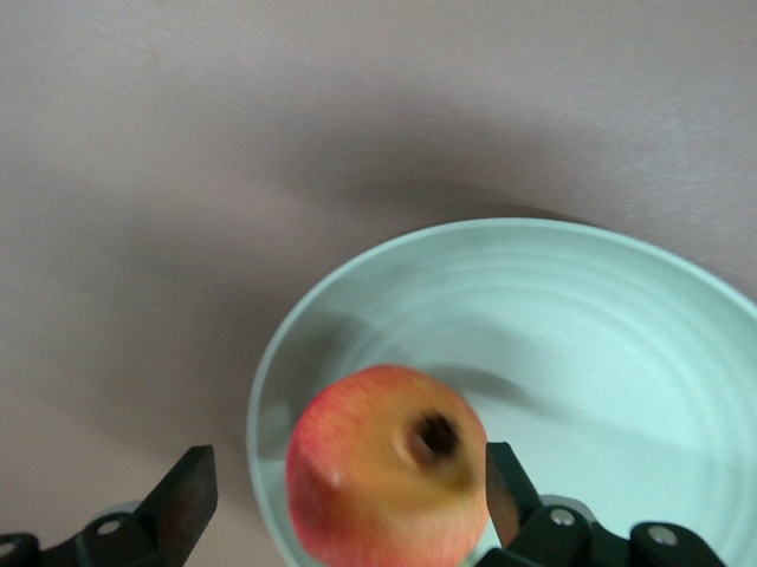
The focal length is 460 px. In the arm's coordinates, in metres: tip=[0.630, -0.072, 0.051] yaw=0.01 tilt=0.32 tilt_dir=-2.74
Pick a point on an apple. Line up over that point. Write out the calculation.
Apple: pixel (388, 468)
Where the gripper would land: (351, 451)
Error right in the image ~ 0.016 m
Error up in the image ~ 0.002 m
Image right, in the arm's axes = (cos(yaw), sin(yaw)) = (cos(0.01), sin(0.01)) = (1.000, 0.010)
Image up, in the arm's axes = (-sin(yaw), cos(yaw)) = (-0.010, 1.000)
Move = error right * image right + error up * image up = 0.016 * (1.000, 0.010) + 0.002 * (-0.010, 1.000) = (0.016, 0.002) m
New position = tip + move = (0.630, -0.072) + (0.016, 0.002) = (0.646, -0.070) m
Distance to move = sqrt(0.016**2 + 0.002**2) = 0.016 m
Lined up to begin with (within 0.02 m)? 0.016 < 0.02, so yes
